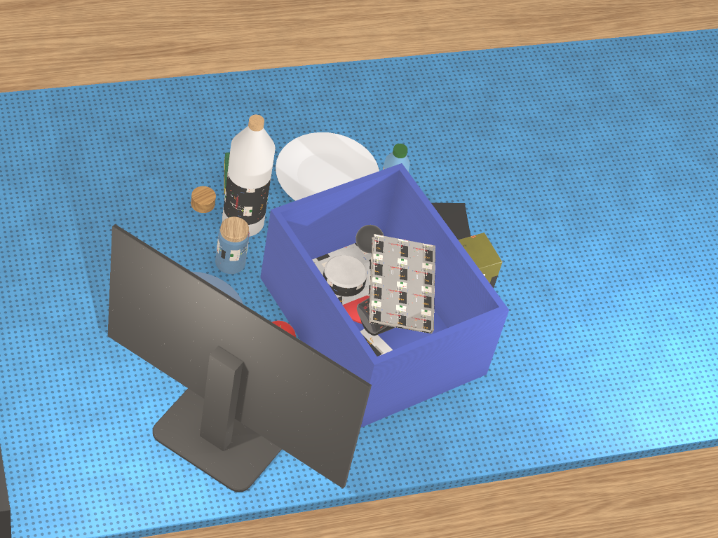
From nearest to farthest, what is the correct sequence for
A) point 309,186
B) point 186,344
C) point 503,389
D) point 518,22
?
1. point 186,344
2. point 503,389
3. point 309,186
4. point 518,22

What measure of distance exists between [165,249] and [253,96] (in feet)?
1.568

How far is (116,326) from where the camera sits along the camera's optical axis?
3.233 metres

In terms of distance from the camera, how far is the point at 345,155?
12.299 feet

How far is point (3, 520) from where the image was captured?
9.736 feet

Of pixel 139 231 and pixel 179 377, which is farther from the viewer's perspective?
pixel 139 231

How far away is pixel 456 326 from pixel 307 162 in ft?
2.167

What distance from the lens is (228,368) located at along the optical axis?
9.991ft

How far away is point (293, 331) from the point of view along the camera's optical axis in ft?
11.115

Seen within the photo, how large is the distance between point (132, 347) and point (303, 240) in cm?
43.7

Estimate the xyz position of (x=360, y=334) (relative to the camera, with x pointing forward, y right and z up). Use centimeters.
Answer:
(319.9, 0.3, -12.1)

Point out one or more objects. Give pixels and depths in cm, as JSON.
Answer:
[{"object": "can", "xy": [346, 275], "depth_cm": 336.0}, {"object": "book", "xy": [402, 284], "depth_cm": 331.9}]

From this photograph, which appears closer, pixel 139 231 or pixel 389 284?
pixel 389 284

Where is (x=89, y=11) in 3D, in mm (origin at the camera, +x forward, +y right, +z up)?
(5214, -813, 777)

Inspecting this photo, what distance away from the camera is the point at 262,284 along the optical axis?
138.33 inches

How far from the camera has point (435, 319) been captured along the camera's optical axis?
351.7cm

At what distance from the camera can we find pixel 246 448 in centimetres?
326.1

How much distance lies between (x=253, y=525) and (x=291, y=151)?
3.350ft
